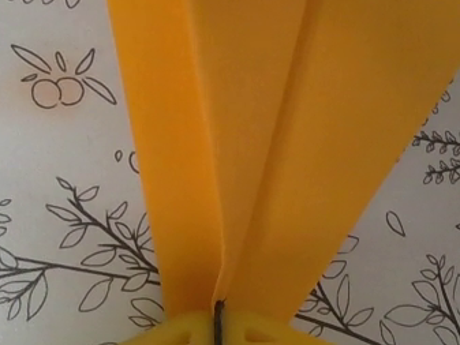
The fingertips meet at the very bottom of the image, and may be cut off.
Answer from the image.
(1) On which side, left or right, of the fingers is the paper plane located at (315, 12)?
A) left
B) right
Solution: B) right
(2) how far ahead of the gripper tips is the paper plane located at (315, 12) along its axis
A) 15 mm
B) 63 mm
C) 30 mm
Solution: C) 30 mm
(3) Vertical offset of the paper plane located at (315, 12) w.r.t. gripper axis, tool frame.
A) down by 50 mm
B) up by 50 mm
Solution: B) up by 50 mm
